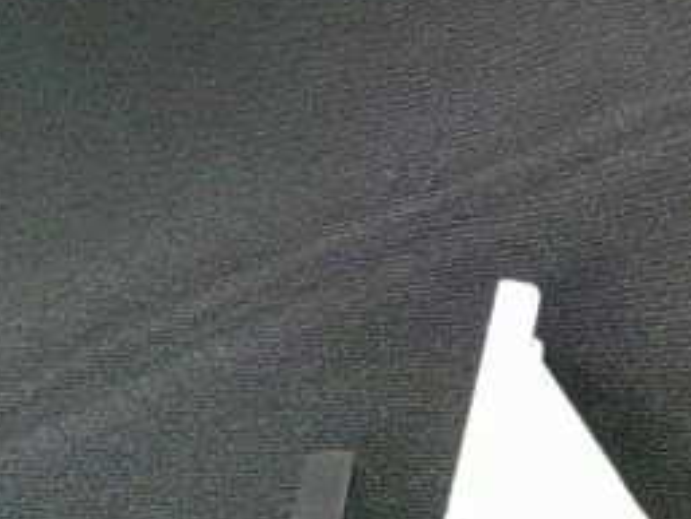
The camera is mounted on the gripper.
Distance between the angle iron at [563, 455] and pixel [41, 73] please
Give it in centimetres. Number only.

14.6

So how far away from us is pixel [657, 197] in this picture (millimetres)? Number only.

210

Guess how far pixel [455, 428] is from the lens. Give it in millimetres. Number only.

201

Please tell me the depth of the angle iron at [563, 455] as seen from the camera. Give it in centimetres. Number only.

16.2

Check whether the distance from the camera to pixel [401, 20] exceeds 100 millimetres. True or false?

True

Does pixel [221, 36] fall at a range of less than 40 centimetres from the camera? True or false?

True

